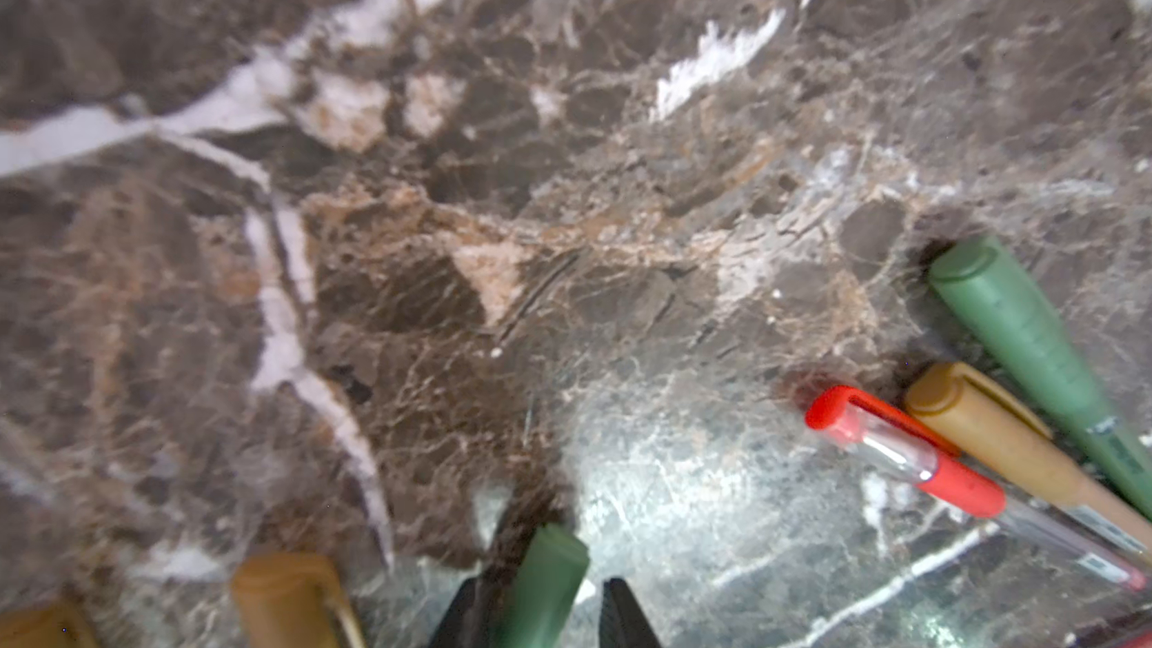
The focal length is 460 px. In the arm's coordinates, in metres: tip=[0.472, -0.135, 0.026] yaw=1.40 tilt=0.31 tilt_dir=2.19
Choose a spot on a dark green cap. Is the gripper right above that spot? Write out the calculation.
Dark green cap: at (536, 615)
Spot straight below the gripper: (544, 601)
Offset right in the picture ≈ -0.002 m
Offset up in the picture ≈ -0.001 m
Picture right, in the arm's axes = (cos(yaw), sin(yaw)) = (cos(1.40), sin(1.40)) = (0.170, 0.985)
Picture up, in the arm's axes = (-sin(yaw), cos(yaw)) = (-0.985, 0.170)
Move = offset right * picture right + offset up * picture up = -0.002 * (0.170, 0.985) + (-0.001) * (-0.985, 0.170) = (0.001, -0.002) m
New position = tip + move = (0.472, -0.135) + (0.001, -0.002) = (0.473, -0.137) m
Length of the move = sqrt(0.001^2 + (-0.002)^2) = 0.002 m
Lined up (within 0.02 m)? 0.002 < 0.02, so yes
